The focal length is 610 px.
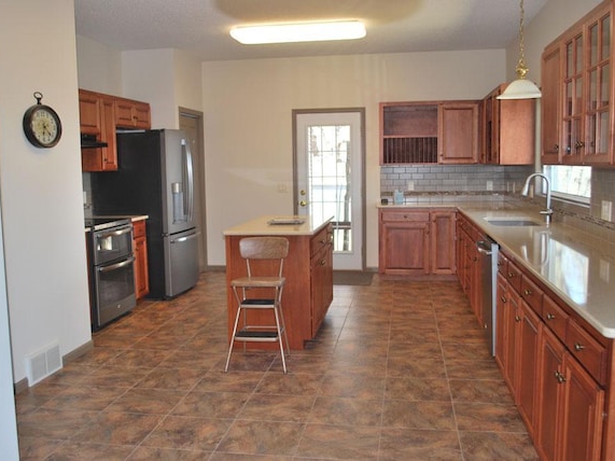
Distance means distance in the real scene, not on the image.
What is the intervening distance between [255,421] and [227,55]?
5.40m

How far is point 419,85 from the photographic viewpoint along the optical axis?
7721 mm

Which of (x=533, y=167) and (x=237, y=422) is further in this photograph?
(x=533, y=167)

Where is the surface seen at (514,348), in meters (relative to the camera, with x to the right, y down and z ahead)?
(1.15, 0.65, 3.42)

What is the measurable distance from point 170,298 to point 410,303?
2.54 metres

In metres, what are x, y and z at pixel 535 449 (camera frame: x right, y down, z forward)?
(1.10, 1.06, 2.97)

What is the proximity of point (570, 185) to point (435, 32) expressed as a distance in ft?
7.90

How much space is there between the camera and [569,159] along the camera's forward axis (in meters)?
3.76

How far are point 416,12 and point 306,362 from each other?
3397mm

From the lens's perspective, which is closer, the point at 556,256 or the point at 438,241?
the point at 556,256

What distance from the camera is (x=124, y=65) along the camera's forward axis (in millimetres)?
7273

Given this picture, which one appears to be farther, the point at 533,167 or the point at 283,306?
the point at 533,167

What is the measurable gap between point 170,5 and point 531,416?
14.3 ft

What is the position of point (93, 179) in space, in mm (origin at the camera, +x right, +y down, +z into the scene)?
(-2286, -546, 6506)

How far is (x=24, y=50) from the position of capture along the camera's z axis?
4027 millimetres

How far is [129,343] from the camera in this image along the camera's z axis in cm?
500

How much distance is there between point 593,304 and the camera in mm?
2207

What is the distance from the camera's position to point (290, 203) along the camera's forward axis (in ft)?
26.6

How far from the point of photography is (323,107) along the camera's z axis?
7926 millimetres

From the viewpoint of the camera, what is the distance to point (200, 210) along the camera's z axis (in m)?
8.16

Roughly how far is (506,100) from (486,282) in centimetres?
233

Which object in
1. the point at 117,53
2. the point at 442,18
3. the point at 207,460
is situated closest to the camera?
the point at 207,460

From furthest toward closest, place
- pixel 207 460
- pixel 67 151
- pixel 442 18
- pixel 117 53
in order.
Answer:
1. pixel 117 53
2. pixel 442 18
3. pixel 67 151
4. pixel 207 460
